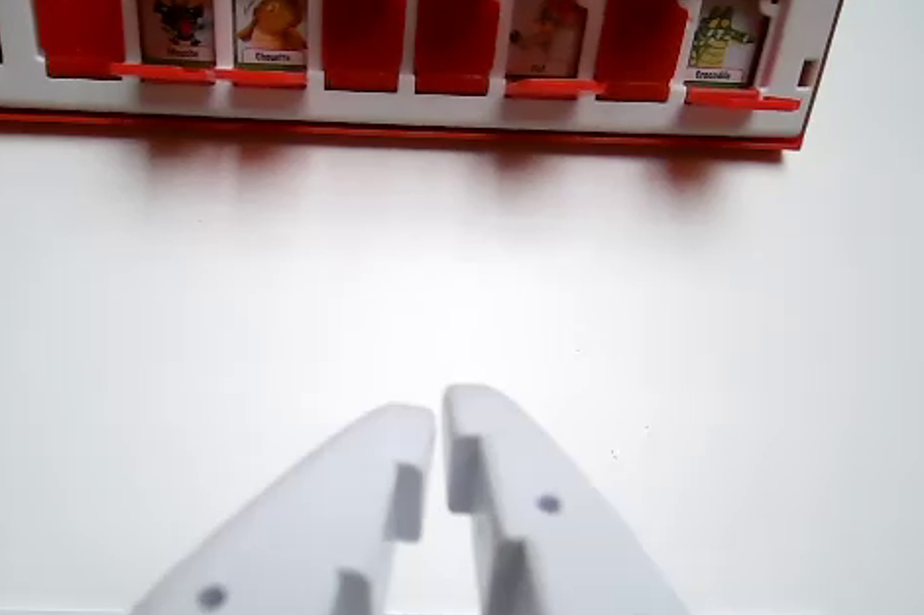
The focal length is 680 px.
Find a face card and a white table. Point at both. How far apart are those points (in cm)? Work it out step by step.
Face card: at (183, 20), depth ≈ 23.3 cm
White table: at (321, 283), depth ≈ 23.0 cm
Difference across the image ≈ 10.2 cm
Depth difference = 23.3 - 23.0 = 0.3 cm
Total distance = sqrt(difference across the image^2 + depth difference^2) = sqrt(10.2^2 + 0.3^2) = 10.2 cm
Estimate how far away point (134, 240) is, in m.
0.23
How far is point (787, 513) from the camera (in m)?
0.21
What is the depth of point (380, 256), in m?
0.23
